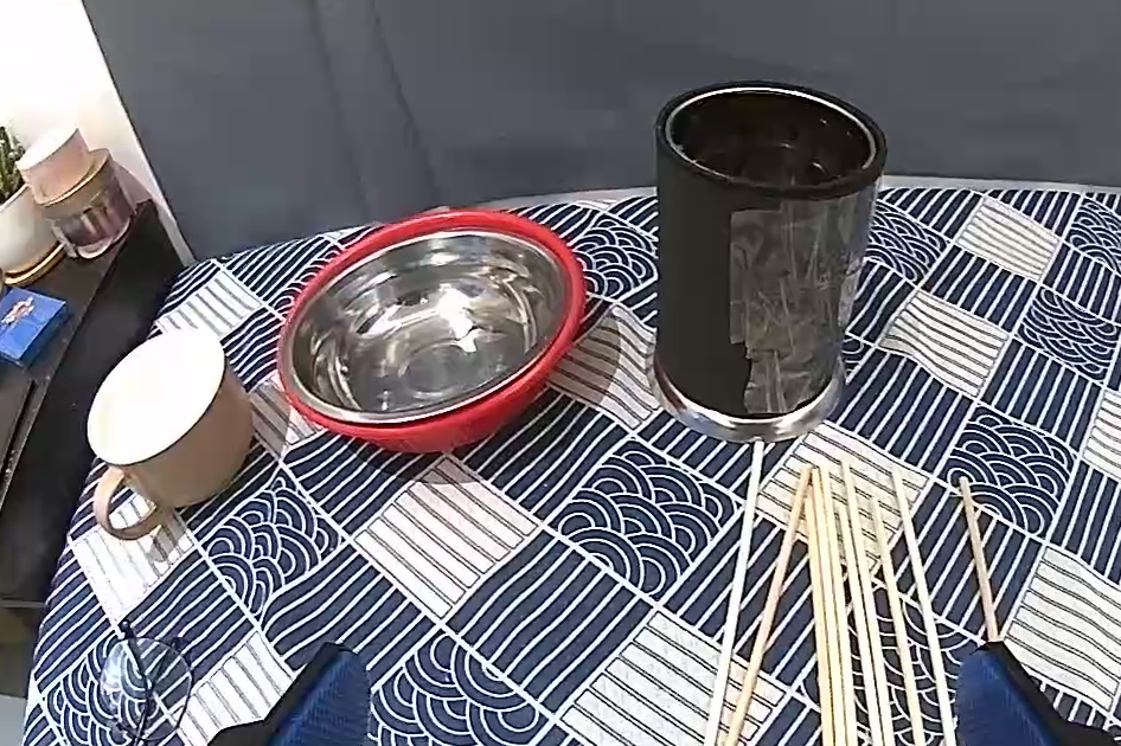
Operator: How wide does the black cylindrical holder measure?
Robot: 10 cm
Operator: How far from the black cylindrical holder near 776,232 is the tan mug near 171,419?
Robot: 33 cm
